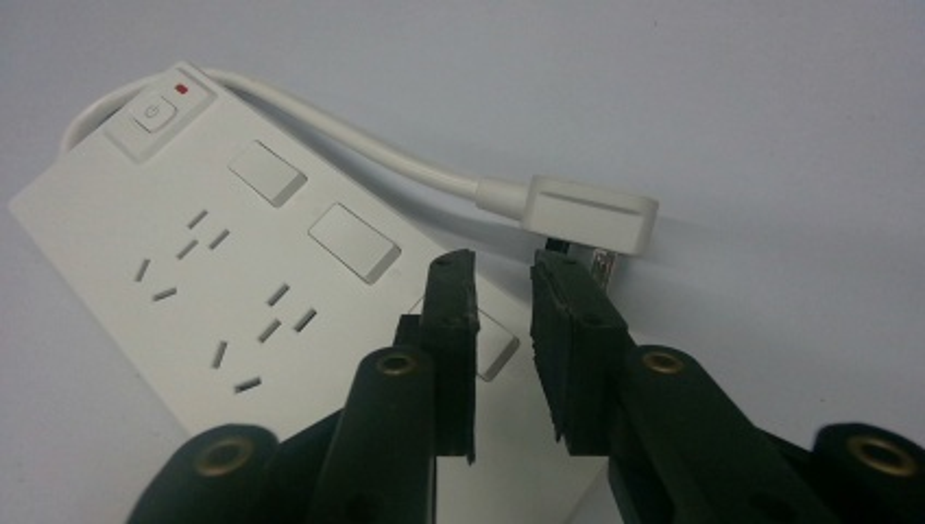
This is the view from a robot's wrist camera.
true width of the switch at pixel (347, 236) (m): 0.013
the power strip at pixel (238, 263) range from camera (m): 0.148
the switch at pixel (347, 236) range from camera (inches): 5.7
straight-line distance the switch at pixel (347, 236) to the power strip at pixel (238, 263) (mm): 36
